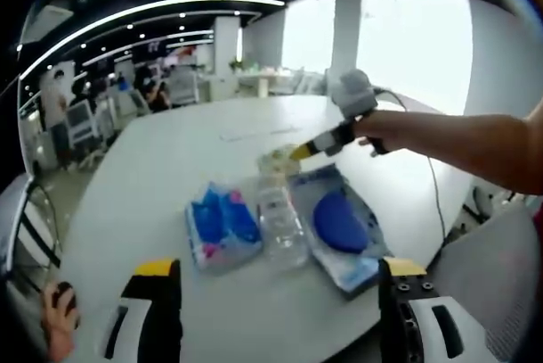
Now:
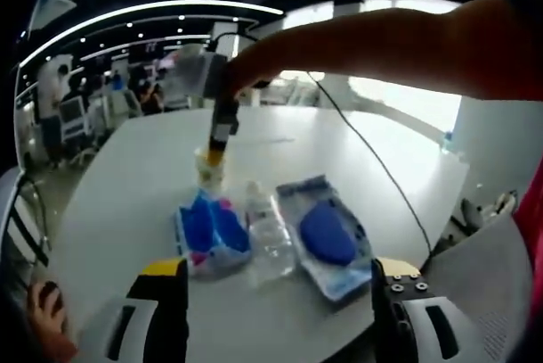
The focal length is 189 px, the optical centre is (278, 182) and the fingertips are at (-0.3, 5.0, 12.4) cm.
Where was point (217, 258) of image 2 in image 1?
[228, 250]
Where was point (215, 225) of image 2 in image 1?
[226, 217]
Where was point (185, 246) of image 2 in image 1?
[197, 239]
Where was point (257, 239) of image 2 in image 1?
[268, 230]
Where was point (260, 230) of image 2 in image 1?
[271, 221]
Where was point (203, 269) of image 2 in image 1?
[214, 262]
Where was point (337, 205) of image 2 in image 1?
[349, 193]
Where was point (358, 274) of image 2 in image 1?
[370, 263]
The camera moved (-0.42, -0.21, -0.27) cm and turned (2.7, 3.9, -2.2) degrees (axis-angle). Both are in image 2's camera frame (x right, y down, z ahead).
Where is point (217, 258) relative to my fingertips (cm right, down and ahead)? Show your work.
In image 1: (228, 250)
Lens distortion: small
Corrected for the turn = (228, 250) rotated by (-2.7, -3.9, 2.2) degrees = (210, 260)
Disparity in x = 210 - 217 = -7 px, too small to triangulate
Depth ≈ 21.7 cm
Right of the camera ≈ -7.7 cm
Down from the camera ≈ 9.7 cm
Offset = (right, down, depth) - fingertips = (-7.7, 9.7, 21.7) - (-0.3, 5.0, 12.4) = (-7.4, 4.7, 9.3) cm
Would closing now pinch that exact spot? no
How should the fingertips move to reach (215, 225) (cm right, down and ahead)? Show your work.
In image 1: (226, 217)
Lens distortion: small
Corrected for the turn = (226, 217) rotated by (-2.7, -3.9, 2.2) degrees = (210, 225)
Disparity in x = 210 - 215 = -5 px, too small to triangulate
Depth ≈ 24.2 cm
Right of the camera ≈ -8.5 cm
Down from the camera ≈ 5.8 cm
Offset = (right, down, depth) - fingertips = (-8.5, 5.8, 24.2) - (-0.3, 5.0, 12.4) = (-8.2, 0.8, 11.8) cm
Would closing now pinch that exact spot? no
